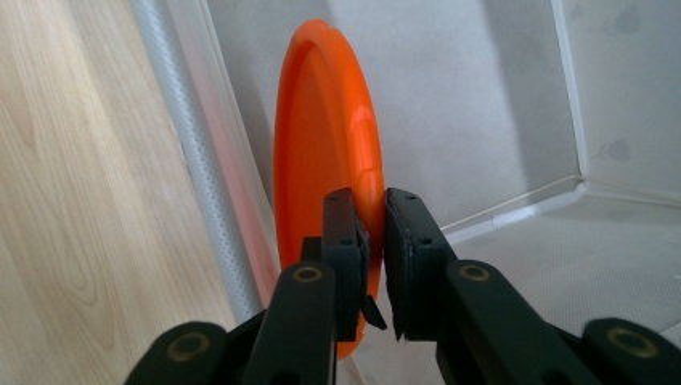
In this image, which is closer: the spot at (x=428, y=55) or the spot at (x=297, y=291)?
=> the spot at (x=297, y=291)
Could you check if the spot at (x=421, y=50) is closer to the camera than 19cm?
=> nope
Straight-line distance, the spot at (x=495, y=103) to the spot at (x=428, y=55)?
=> 6.9cm
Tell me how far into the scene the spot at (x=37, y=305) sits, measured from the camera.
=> 25.2cm
